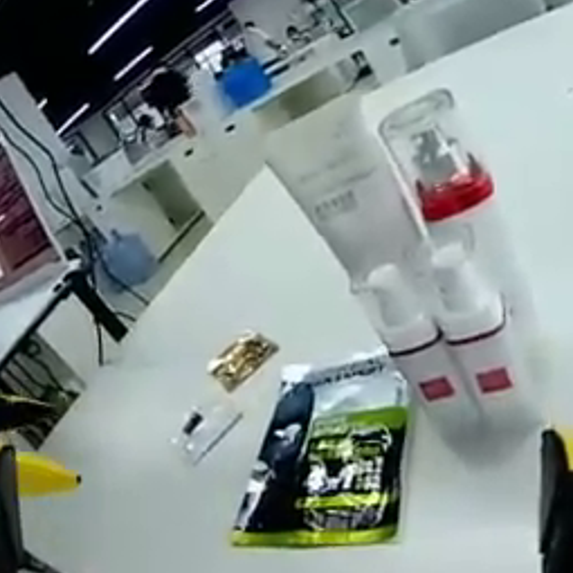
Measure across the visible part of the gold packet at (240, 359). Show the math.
Actual size ≈ 6.4 cm
Edge pixels: (217, 380), (265, 337)
Size in pixels = √((265 − 217)² + (380 − 337)²) = 64 px
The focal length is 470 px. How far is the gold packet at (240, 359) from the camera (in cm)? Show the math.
Depth = focal length × actual size ÷ size in pixels = 470 × 6.4 ÷ 64 = 47.0 cm
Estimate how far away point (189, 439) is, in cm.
38.4
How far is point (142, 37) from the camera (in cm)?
484.2
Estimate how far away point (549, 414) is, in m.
0.209
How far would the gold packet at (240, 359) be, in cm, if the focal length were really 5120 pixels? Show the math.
Depth = focal length × actual size ÷ size in pixels = 5120 × 6.4 ÷ 64 = 512.0 cm
